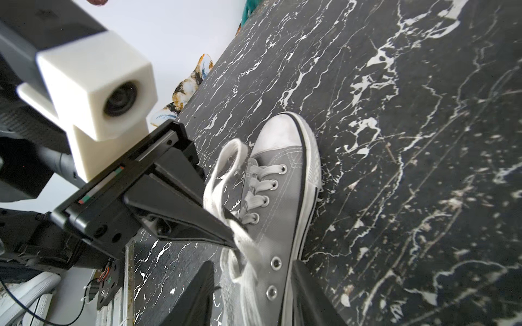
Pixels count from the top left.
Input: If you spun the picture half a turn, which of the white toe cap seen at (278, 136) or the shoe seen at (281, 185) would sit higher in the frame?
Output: The shoe
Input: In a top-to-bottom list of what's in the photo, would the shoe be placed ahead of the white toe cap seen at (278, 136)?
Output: No
